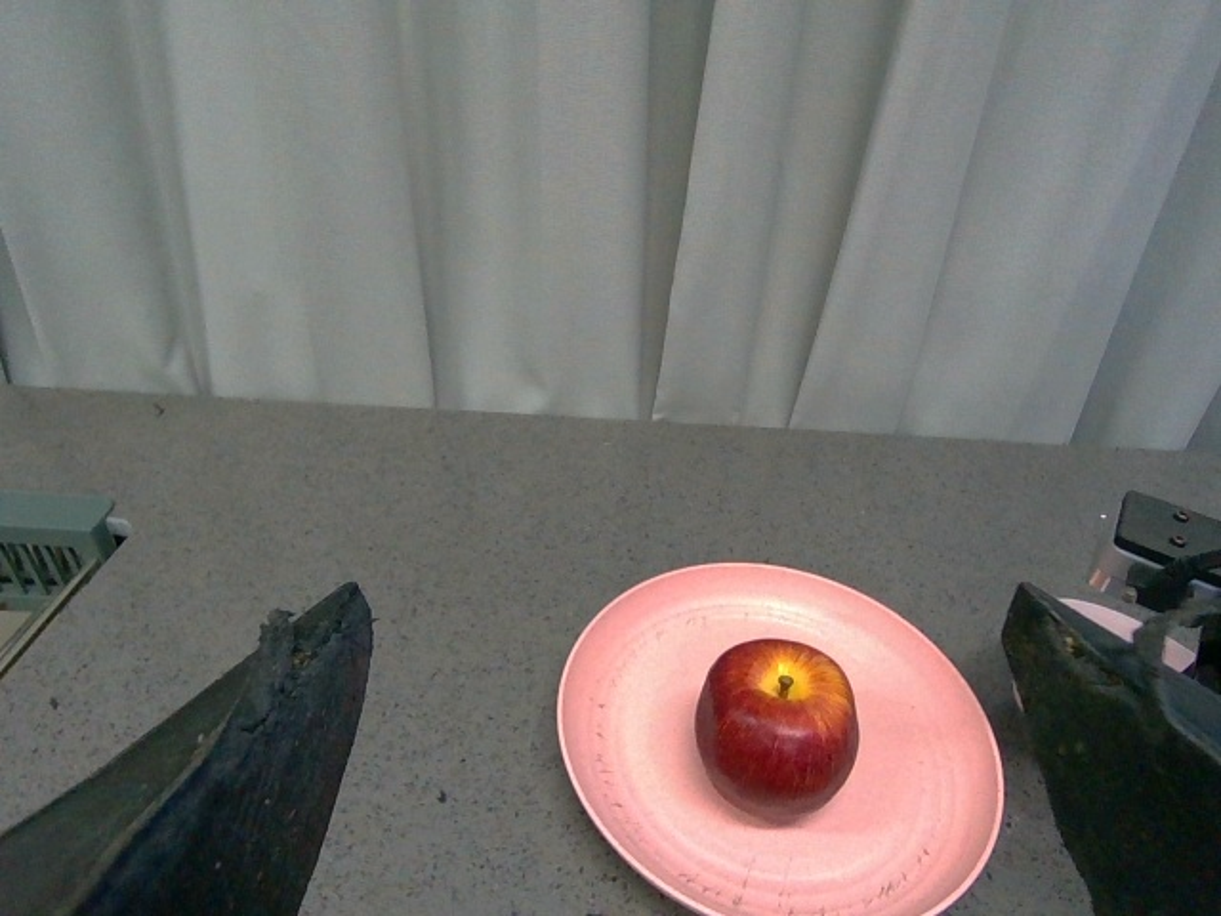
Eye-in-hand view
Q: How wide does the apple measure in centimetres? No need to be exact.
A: 7 centimeters
